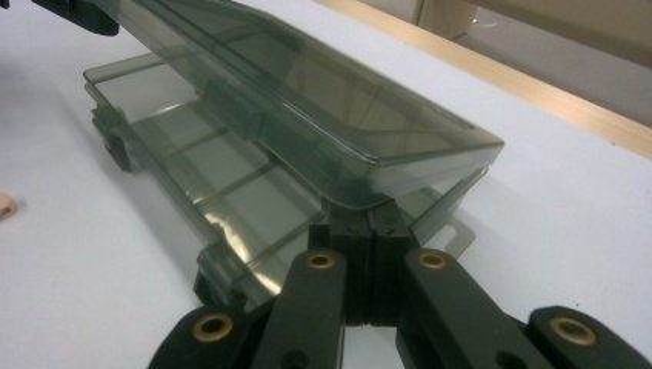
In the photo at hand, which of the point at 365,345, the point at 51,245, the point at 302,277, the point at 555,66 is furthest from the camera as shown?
the point at 555,66

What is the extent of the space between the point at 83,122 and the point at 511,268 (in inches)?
11.05

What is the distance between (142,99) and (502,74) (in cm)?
34.6

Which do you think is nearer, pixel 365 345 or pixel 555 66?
pixel 365 345

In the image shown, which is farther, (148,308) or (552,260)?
(552,260)

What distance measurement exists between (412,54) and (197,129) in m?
0.221

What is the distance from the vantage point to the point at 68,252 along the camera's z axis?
0.161 meters

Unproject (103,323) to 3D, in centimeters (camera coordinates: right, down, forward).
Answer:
(-9.4, 5.9, 14.0)

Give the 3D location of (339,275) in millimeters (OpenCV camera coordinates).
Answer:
(3, 18, 65)

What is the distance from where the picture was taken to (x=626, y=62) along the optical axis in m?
1.787

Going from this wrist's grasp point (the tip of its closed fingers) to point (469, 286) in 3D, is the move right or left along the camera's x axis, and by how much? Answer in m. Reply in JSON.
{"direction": "right", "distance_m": 0.018}

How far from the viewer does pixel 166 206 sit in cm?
18.3

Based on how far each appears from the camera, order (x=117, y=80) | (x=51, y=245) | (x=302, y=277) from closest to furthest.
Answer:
(x=302, y=277), (x=51, y=245), (x=117, y=80)

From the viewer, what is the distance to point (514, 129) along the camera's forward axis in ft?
0.839

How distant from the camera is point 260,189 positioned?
19.5 centimetres

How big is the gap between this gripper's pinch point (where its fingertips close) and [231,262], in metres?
0.047

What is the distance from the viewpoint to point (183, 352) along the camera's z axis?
0.165 feet

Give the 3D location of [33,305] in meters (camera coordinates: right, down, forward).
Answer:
(-0.126, 0.052, 0.143)

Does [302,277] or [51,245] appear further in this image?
[51,245]

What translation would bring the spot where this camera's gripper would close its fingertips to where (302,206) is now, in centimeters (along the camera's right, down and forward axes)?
(-2.2, 0.6, 7.5)

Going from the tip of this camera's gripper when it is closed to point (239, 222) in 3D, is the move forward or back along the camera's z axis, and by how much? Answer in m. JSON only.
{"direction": "forward", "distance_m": 0.066}

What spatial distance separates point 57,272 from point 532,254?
0.238 meters

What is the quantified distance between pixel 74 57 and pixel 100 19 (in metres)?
0.137

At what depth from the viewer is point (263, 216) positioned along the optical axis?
182 mm

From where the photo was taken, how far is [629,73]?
1713 mm

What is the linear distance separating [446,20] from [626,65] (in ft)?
3.274

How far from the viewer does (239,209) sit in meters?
0.184
